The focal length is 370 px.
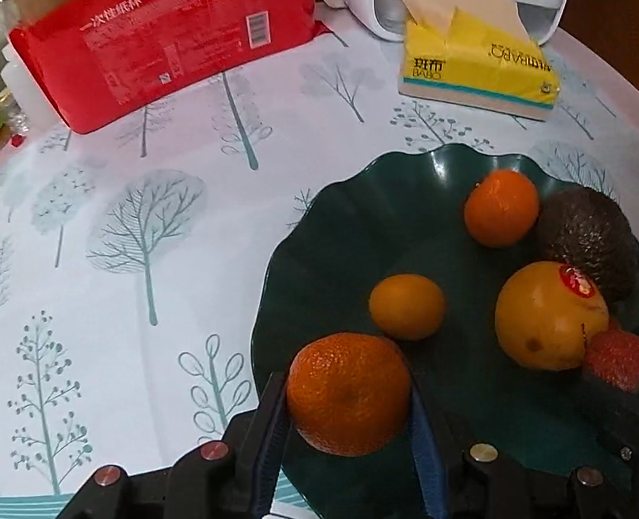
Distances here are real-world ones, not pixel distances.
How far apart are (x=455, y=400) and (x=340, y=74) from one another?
0.28 meters

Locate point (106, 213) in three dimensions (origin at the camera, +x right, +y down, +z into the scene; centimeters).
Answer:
(-16.2, -3.8, 24.3)

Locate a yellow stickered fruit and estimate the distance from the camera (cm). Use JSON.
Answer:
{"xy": [550, 315], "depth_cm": 12.5}

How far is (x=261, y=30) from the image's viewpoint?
11.93 inches

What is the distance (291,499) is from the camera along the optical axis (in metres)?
0.14

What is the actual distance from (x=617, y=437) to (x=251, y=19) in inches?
15.26

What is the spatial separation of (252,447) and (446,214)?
0.17 m

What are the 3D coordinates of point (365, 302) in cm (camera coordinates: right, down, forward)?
(2.4, 2.2, 18.5)

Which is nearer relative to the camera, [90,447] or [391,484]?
[391,484]

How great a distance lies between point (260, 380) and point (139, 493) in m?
0.09

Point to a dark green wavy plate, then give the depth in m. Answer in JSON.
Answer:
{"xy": [346, 222], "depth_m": 0.195}

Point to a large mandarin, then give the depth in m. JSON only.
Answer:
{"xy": [349, 394], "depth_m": 0.094}

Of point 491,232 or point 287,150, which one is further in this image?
point 287,150

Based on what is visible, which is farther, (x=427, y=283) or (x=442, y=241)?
(x=442, y=241)

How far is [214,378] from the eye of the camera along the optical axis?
176mm

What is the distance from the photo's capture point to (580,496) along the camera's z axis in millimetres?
49

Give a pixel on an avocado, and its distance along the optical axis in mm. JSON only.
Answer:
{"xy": [585, 240], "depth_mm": 143}

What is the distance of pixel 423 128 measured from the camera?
260 millimetres

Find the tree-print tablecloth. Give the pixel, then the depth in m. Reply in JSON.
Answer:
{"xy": [109, 246], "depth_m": 0.226}

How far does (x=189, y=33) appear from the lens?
269 mm

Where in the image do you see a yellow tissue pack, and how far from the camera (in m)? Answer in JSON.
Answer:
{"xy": [476, 63], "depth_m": 0.237}

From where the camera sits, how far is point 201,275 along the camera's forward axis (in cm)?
20.8

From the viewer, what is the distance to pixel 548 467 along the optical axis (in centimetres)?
13.1
